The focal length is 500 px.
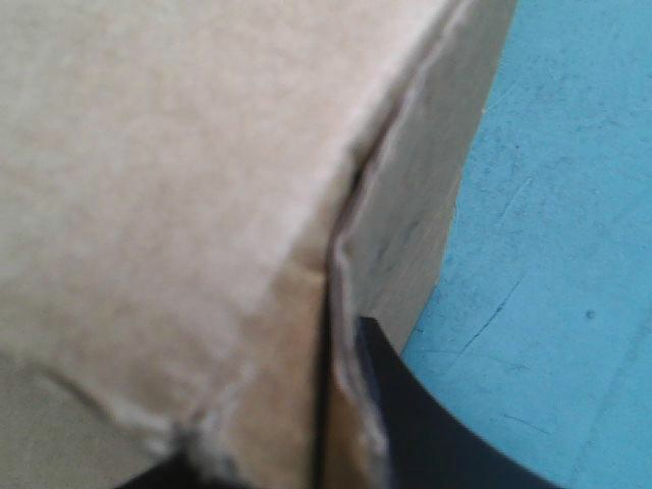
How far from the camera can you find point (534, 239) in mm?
239

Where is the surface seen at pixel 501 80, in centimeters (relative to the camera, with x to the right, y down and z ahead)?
(9.4, -7.5, 27.0)

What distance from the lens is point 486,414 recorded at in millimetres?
215

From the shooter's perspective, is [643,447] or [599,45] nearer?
[643,447]

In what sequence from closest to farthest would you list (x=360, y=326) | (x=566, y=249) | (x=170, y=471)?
(x=170, y=471), (x=360, y=326), (x=566, y=249)

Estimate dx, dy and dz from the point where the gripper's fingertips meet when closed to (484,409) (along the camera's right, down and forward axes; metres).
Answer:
(0.066, 0.048, 0.093)

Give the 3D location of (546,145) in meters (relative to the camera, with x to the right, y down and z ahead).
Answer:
(0.111, -0.038, 0.254)

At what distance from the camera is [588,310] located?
0.22m

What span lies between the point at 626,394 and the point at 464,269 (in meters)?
0.08

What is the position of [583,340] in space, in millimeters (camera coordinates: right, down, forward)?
(112, 52, 220)

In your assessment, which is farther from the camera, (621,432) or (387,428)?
(621,432)

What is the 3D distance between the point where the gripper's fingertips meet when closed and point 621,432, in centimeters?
15.5

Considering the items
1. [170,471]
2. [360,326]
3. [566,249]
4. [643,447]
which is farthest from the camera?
[566,249]

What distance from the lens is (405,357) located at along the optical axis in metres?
0.23

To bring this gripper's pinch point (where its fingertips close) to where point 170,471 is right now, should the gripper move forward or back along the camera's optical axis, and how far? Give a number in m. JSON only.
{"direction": "back", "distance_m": 0.060}

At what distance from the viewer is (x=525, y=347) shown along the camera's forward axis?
22.2 cm

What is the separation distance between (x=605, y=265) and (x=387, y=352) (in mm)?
175

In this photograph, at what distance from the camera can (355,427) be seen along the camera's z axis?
2.62 inches

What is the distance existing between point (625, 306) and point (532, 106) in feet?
0.35

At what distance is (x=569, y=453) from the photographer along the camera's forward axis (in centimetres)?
20.6

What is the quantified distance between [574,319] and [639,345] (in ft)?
0.09

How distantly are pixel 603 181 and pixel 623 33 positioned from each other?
0.09 metres

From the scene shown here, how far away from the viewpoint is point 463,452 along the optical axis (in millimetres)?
67

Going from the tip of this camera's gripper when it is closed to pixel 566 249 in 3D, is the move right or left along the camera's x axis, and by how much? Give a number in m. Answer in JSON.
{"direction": "right", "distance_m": 0.111}

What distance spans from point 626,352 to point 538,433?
0.05 m

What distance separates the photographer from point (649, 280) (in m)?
0.23
